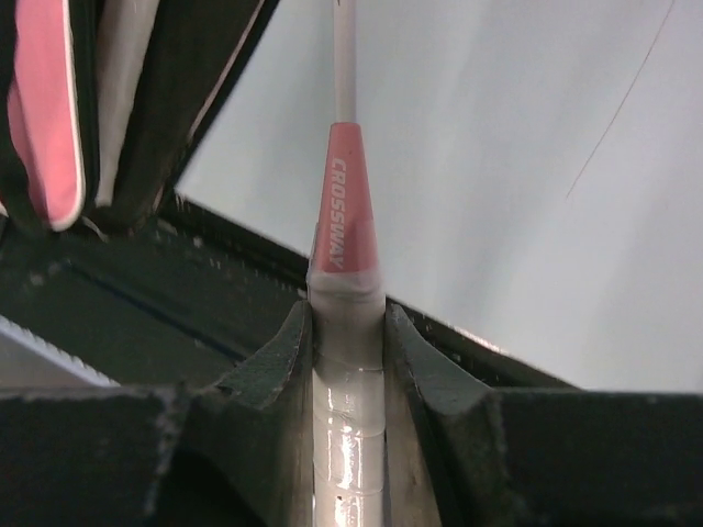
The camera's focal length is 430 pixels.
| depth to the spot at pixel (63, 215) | 22.9 cm |
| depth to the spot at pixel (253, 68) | 26.0 cm |
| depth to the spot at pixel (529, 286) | 24.6 cm |
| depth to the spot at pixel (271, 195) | 26.7 cm |
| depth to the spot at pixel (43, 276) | 29.8 cm |
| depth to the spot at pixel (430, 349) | 10.3 cm |
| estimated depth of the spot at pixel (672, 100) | 22.3 cm |
